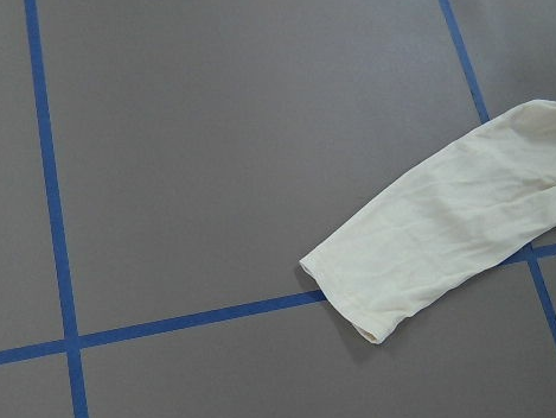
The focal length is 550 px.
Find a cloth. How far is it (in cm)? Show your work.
Location: (531, 169)
Edges: (472, 131), (537, 234)
Span in pixels = sqrt((537 - 472)^2 + (234 - 131)^2) = 122 px
Real span ≈ 11.3 cm
Distance from the camera = focal length * real span / span in pixels = 550 * 11.3 / 122 = 50.9 cm
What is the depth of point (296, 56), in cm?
51.9
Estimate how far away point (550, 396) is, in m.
0.466
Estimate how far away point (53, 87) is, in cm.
47.5
